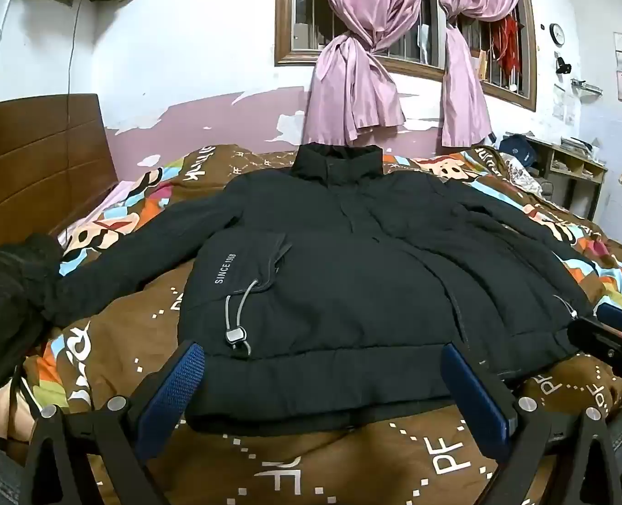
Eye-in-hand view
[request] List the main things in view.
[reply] Jacket, bed, patterned bedspread, headboard, curtains, window, desk, grippers
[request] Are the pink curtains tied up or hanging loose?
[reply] Tied up in knots
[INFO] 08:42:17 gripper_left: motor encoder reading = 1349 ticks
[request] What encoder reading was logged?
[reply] 1349 ticks
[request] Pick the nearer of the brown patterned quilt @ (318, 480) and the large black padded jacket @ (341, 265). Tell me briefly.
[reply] The brown patterned quilt sits closer.
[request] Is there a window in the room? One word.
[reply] Yes
